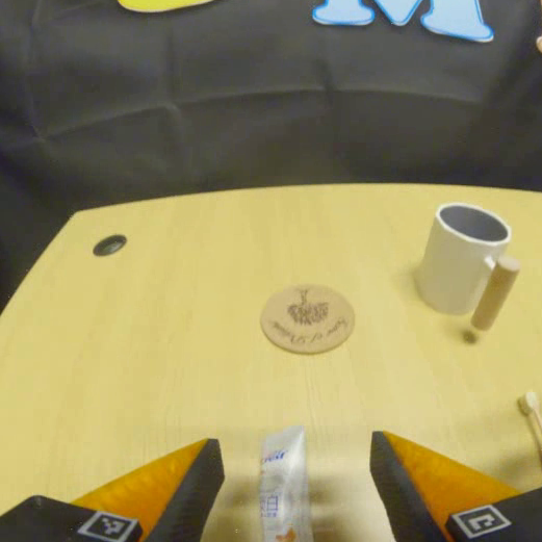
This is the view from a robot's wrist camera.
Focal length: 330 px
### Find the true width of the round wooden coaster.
The real-world width of the round wooden coaster is close to 0.094 m.

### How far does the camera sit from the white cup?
From the lens, the white cup is about 0.288 m away.

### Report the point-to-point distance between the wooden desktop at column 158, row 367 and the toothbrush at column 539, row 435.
From the wooden desktop to the toothbrush it is 0.374 m.

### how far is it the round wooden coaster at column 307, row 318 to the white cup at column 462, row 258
The direct distance between the round wooden coaster and the white cup works out to 0.169 m.

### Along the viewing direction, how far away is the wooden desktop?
The distance from the camera to the wooden desktop is 0.296 m.

